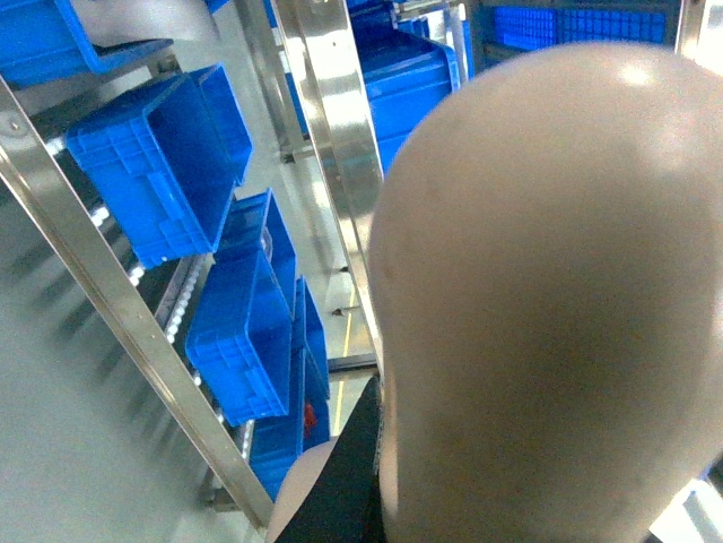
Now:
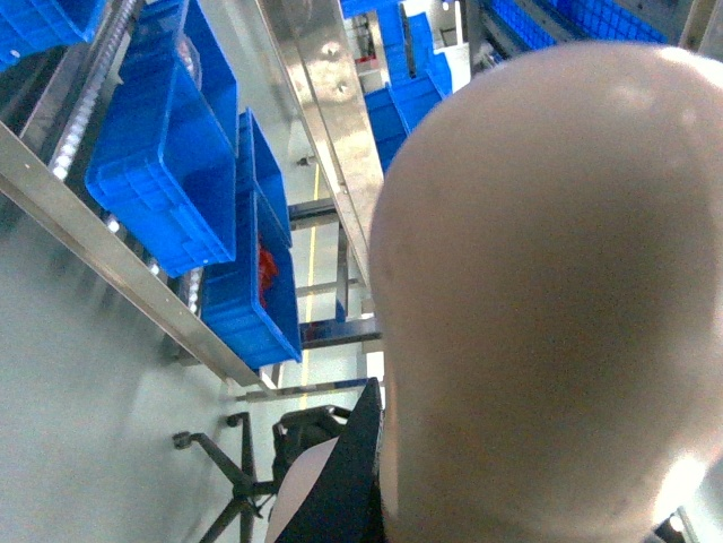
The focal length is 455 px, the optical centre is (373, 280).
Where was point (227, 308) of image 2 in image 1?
[274, 457]
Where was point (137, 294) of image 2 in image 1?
[202, 440]
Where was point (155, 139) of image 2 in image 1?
[242, 315]
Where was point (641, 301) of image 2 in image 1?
on the gripper
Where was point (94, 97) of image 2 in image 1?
[195, 277]
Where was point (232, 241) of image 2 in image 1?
[286, 397]
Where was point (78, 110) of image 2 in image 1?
[185, 288]
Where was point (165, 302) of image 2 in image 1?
[223, 448]
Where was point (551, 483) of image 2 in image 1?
on the gripper
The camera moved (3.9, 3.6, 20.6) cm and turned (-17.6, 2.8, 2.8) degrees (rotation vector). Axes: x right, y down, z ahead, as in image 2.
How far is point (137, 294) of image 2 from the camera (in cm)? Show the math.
Same point in image 1: (202, 440)
Lens distortion: small
Without the rotation = (202, 440) rotated by (17.6, -2.8, -2.8) degrees = (192, 304)
Parallax in x = 192 - 137 = 55 px
Pixels from centre = 192 - 373 = -181 px
Depth = (focal length · move right - pixels from centre · move ahead) / parallax = (455 · 3.9 - (-181) · 20.6) / 55 = (1774.5 - (-3728.6)) / 55 = 5503.1 / 55 = 100.1 cm
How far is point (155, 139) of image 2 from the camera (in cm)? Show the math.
Same point in image 1: (242, 315)
Lens distortion: small
Without the rotation = (242, 315) rotated by (17.6, -2.8, -2.8) degrees = (213, 180)
Parallax in x = 213 - 155 = 58 px
Pixels from centre = 213 - 373 = -160 px
Depth = (focal length · move right - pixels from centre · move ahead) / parallax = (455 · 3.9 - (-160) · 20.6) / 58 = (1774.5 - (-3296)) / 58 = 5070.5 / 58 = 87.4 cm
